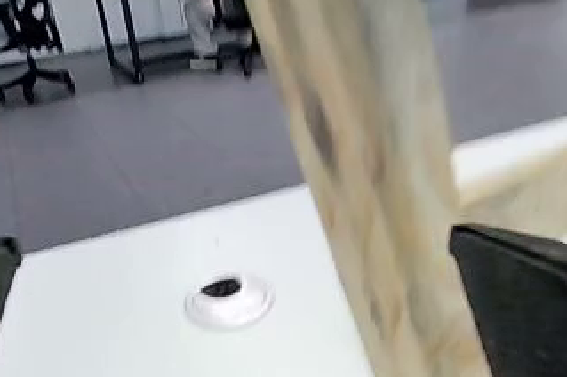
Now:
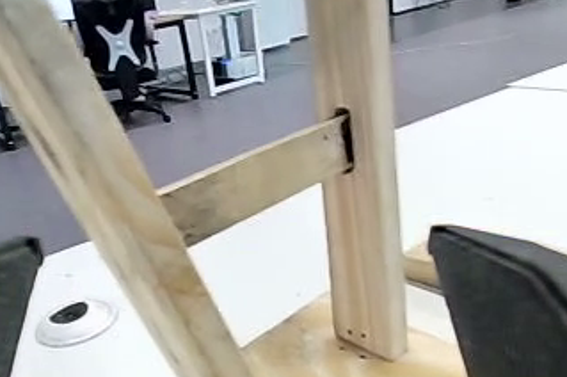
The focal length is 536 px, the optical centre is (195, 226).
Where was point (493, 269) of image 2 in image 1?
on the gripper
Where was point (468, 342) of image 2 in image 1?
on the gripper
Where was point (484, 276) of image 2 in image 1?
on the gripper
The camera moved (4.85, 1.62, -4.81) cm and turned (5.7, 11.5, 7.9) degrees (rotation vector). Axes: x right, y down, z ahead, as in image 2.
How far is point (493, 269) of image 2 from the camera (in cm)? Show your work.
Match in image 1: it moves with the camera, so can't triangulate
Depth: about 7.6 cm
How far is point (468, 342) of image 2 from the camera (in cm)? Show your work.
Match in image 1: it moves with the camera, so can't triangulate
Depth: about 8.5 cm
